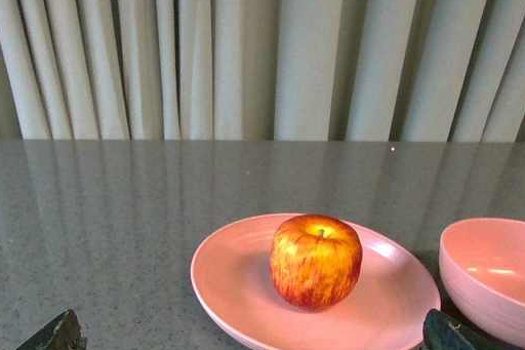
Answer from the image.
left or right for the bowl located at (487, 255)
Right
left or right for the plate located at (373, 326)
Right
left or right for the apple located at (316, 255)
Right
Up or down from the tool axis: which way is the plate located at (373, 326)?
Down
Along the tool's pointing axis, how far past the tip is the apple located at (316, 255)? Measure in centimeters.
16.4 cm
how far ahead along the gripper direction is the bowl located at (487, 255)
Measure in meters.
0.223 m
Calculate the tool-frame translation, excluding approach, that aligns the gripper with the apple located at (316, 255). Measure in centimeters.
Right by 6.8 cm; down by 9.1 cm
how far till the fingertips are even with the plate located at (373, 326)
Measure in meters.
0.153 m
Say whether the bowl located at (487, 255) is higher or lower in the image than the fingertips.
Higher
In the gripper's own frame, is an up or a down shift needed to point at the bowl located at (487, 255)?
Down
